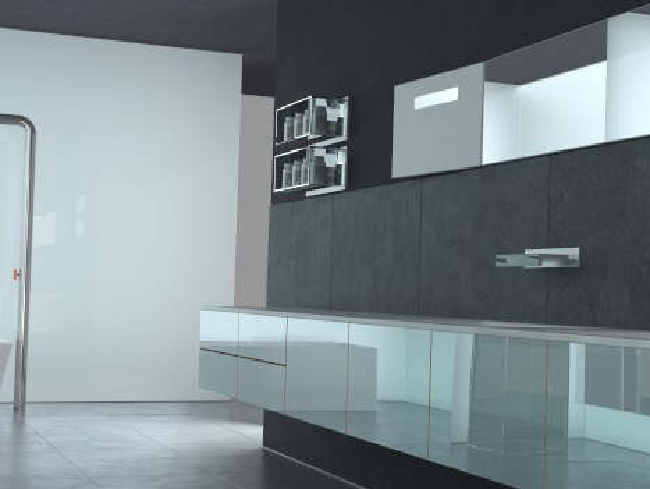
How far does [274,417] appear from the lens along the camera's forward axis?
9.30m

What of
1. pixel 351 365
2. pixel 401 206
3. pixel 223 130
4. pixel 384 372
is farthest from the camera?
pixel 223 130

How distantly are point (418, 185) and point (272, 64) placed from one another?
24.6 feet

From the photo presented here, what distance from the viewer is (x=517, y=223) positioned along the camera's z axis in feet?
19.3

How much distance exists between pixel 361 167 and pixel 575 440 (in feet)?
13.5

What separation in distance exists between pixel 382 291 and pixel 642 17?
9.56ft

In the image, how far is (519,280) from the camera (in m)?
5.83

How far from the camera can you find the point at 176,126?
43.7ft

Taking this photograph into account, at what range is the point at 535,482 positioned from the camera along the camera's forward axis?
420 cm

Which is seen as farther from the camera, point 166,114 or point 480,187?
point 166,114

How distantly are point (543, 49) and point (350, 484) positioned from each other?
3.31 metres

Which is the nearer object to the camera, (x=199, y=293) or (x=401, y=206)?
(x=401, y=206)

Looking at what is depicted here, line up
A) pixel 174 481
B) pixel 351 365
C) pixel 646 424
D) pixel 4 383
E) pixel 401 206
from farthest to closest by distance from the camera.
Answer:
pixel 4 383 > pixel 174 481 > pixel 401 206 > pixel 351 365 > pixel 646 424

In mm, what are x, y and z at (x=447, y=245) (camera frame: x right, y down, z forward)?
(659, 7, 6592)

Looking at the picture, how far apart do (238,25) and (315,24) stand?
3495 millimetres

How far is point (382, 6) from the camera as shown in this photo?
7.66m

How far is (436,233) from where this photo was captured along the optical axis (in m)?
6.73

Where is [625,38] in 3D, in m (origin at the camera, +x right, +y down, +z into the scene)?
(1.24, -0.85, 5.04)

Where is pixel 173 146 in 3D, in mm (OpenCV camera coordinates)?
(-1606, -1037, 13293)

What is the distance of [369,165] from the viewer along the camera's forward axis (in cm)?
774

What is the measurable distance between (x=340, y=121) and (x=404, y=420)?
3258mm

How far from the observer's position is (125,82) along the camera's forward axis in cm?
1314

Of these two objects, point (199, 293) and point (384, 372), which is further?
point (199, 293)
